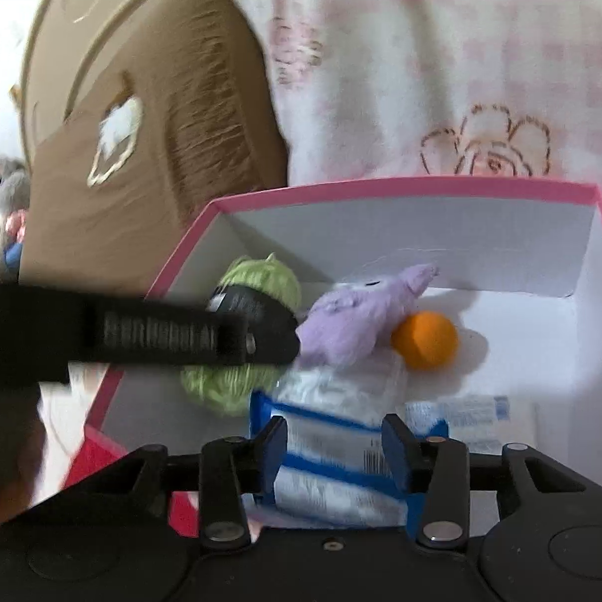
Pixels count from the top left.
The orange egg-shaped sponge width, in meters? Number only.
0.039

How far away does the green yarn ball sit from the point where this was shot, in meters? Number only.
0.240

Any idea how far the green yarn ball at pixel x=222, y=388 is from the orange egg-shaped sponge at pixel x=427, y=339, in meters? Number only.
0.138

